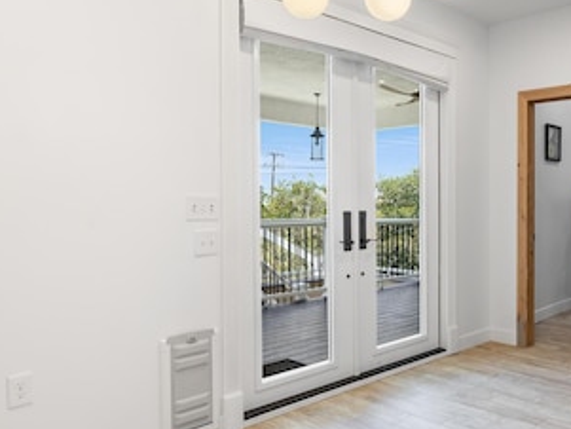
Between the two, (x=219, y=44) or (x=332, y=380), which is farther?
(x=332, y=380)

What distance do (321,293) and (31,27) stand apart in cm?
217

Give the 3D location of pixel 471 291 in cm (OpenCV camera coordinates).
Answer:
(155, 64, 457)

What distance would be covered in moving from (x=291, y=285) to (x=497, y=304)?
79.6 inches

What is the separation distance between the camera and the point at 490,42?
15.3 feet

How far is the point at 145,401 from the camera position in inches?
114

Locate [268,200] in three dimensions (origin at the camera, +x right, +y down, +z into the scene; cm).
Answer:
(-8, -8, 348)

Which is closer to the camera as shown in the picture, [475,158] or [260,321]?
[260,321]

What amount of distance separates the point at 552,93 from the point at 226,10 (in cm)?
264

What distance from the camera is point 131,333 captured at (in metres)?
2.86

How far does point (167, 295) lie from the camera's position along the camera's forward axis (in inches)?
116

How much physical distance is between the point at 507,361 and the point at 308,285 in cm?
166

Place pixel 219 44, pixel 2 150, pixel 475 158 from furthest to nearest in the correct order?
pixel 475 158
pixel 219 44
pixel 2 150

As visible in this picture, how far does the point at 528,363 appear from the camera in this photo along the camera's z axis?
399 cm

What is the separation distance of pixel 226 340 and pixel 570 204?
4630mm

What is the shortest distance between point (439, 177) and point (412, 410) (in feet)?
6.22

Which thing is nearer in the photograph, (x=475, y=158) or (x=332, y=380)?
(x=332, y=380)

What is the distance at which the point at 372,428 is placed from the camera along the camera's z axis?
120 inches

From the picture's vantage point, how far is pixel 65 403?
8.82 feet

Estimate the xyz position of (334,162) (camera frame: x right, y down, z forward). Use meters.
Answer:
(0.34, -0.34, 3.77)

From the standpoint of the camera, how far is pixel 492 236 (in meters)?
4.68

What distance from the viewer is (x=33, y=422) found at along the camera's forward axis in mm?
2615

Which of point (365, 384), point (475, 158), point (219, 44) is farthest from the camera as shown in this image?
point (475, 158)
